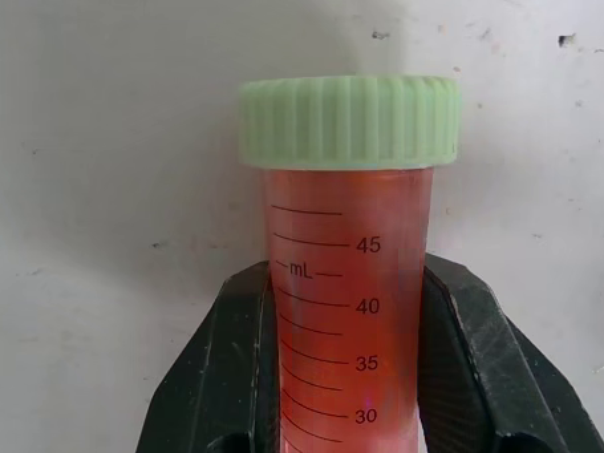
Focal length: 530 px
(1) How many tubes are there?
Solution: There is one tube.
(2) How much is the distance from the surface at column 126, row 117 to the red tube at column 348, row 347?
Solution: 57 millimeters
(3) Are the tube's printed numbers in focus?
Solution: Yes, the printed numbers are clear enough to read.
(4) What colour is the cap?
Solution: Pale green
